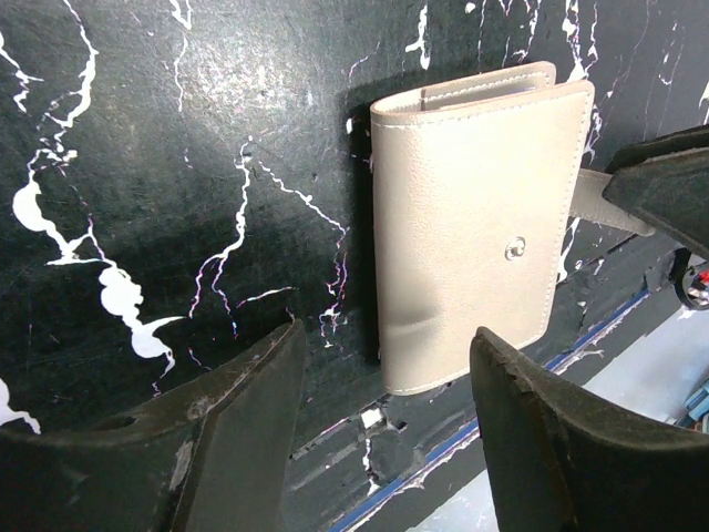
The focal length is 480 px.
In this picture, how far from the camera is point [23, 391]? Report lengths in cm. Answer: 11.2 cm.
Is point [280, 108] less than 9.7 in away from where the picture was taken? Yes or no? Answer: Yes
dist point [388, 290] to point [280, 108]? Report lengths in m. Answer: I'd say 0.065 m.
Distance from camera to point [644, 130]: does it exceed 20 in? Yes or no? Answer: No
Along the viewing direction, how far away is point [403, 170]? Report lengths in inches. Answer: Estimated at 5.1 in.
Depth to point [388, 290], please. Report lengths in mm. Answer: The camera is 153 mm from point [388, 290].
